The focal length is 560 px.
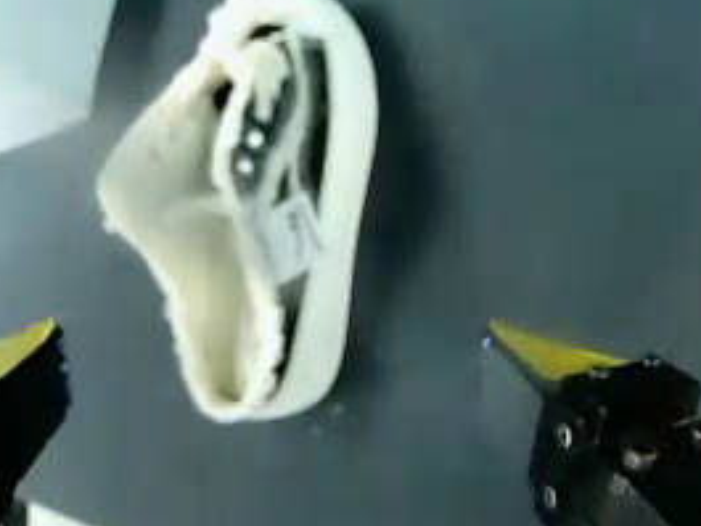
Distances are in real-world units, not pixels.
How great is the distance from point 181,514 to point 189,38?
0.363 m

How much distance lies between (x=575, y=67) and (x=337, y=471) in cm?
24.6

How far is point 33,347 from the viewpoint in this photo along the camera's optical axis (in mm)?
89

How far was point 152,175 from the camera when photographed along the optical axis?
0.923ft

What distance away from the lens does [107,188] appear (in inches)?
10.61

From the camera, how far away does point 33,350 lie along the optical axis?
0.089 m

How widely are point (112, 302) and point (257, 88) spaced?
0.221m

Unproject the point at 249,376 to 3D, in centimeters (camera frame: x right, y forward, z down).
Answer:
(-4.7, 26.8, 5.6)

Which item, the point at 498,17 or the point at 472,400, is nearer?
the point at 472,400

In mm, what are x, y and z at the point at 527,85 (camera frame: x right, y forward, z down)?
(97, 279, -90)

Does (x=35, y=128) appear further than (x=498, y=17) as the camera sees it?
Yes

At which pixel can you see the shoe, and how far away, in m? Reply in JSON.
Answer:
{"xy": [234, 188], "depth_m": 0.240}

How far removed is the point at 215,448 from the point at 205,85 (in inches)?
8.49

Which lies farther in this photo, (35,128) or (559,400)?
(35,128)

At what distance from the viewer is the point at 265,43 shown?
280 mm

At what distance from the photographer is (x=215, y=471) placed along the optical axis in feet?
1.061

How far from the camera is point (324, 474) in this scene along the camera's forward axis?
0.958 ft

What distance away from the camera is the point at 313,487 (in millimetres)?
293
